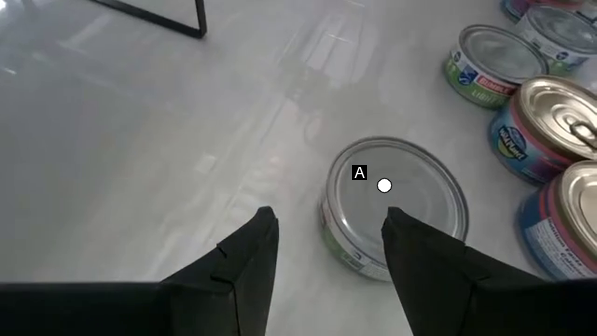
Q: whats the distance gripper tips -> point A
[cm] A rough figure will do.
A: approximately 8 cm
